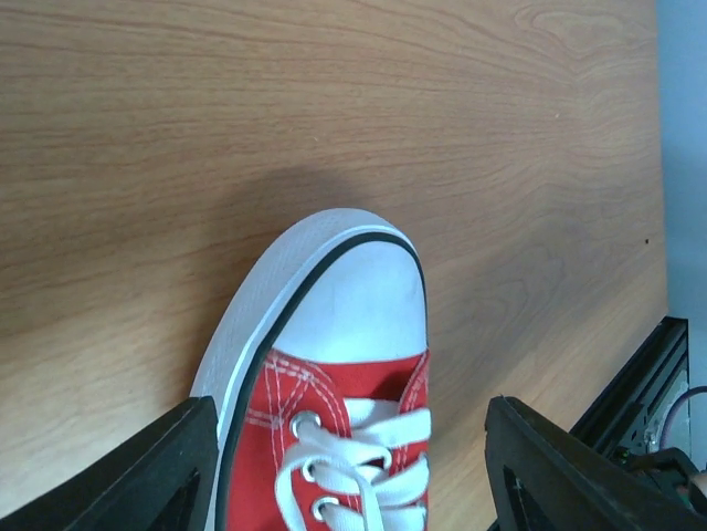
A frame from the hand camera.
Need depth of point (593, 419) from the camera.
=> 39.3 cm from the camera.
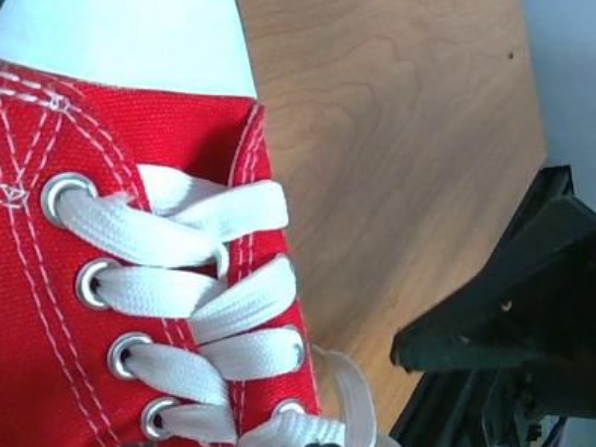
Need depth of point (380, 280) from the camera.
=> 27.9 cm from the camera.
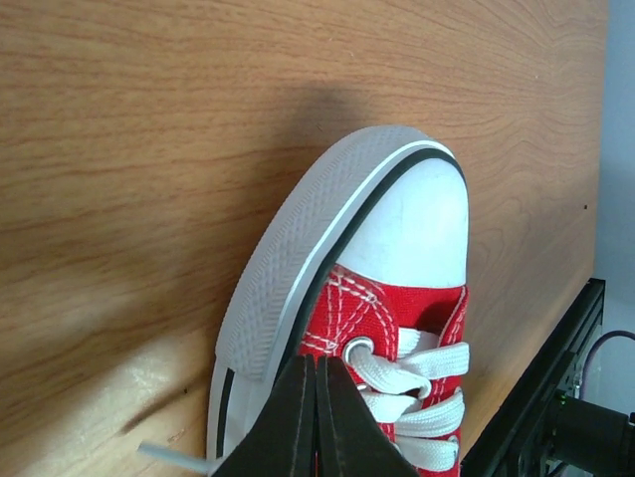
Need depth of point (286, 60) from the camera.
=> 12.9 cm from the camera.
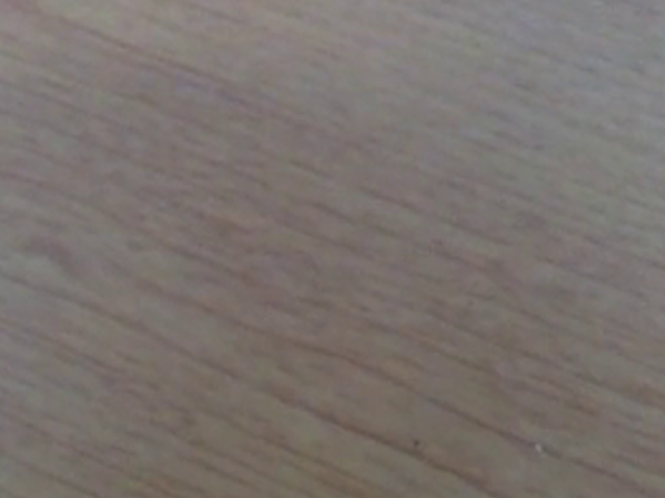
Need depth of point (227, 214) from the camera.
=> 12.3 cm from the camera.
